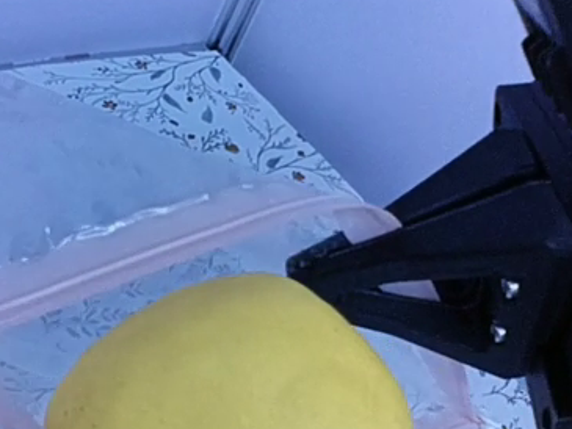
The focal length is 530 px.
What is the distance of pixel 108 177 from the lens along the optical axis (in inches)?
16.57

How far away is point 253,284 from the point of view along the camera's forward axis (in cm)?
9.4

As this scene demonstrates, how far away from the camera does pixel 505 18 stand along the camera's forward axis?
477 millimetres

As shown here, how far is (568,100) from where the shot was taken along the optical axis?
0.322 ft

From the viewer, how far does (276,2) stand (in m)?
0.640

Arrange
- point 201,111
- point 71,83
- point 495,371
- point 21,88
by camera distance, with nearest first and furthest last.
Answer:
1. point 495,371
2. point 21,88
3. point 71,83
4. point 201,111

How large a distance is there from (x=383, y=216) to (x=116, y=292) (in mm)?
259

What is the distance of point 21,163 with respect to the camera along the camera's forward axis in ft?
1.265

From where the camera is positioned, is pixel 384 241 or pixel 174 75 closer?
pixel 384 241

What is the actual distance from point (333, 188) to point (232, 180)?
12.0 cm

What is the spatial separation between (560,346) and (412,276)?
52 mm

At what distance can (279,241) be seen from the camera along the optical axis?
0.434m

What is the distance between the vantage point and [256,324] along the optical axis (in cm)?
8.5

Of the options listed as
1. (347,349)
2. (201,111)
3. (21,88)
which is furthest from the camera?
(201,111)

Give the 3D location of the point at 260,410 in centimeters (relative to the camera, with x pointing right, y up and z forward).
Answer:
(-0.3, -2.9, 7.5)

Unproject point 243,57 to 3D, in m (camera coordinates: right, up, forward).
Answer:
(-0.055, 0.212, 0.698)

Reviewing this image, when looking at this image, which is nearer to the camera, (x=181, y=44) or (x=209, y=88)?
(x=209, y=88)

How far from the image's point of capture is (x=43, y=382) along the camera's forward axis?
0.930 feet

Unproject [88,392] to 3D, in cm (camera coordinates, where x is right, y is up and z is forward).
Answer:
(-3.2, -2.9, 8.0)

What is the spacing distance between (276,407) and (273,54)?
635 mm

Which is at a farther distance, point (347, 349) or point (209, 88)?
point (209, 88)

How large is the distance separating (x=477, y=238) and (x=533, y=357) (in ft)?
0.159

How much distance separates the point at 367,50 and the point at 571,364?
0.505 m
